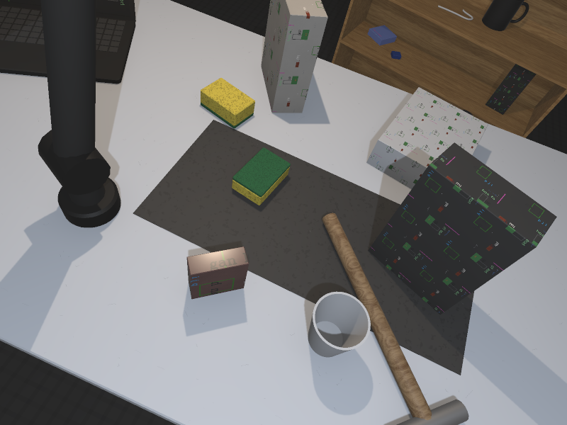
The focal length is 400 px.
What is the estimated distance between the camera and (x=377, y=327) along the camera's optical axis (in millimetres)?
564

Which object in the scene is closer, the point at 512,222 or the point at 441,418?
the point at 512,222

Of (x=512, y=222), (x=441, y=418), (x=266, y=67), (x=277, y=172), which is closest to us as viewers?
(x=512, y=222)

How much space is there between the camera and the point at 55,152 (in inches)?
19.68

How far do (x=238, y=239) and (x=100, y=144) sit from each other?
0.297 meters

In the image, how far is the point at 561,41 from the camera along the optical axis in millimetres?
1359

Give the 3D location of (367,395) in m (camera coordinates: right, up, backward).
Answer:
(0.112, -0.244, -0.531)

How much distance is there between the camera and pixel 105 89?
0.764 m

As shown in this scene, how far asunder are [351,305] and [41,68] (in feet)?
2.322

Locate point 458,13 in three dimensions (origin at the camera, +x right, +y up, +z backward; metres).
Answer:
(0.607, 0.688, -1.382)

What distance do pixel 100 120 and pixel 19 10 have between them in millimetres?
355

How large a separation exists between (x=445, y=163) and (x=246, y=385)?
374 mm

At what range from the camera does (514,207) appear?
1.525 ft

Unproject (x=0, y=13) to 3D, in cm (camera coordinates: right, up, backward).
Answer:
(-57.8, 40.7, -81.6)

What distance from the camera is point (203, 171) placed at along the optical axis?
0.692 meters

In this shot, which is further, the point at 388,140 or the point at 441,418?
the point at 388,140

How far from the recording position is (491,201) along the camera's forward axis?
46.4cm

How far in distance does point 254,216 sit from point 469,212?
0.326 meters

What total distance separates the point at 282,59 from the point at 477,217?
42.6 centimetres

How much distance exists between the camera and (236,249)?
529 mm

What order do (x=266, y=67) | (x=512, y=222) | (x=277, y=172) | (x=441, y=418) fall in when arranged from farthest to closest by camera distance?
(x=266, y=67)
(x=277, y=172)
(x=441, y=418)
(x=512, y=222)

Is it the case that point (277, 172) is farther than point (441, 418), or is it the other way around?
point (277, 172)

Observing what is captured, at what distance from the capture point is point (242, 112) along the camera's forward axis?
748mm
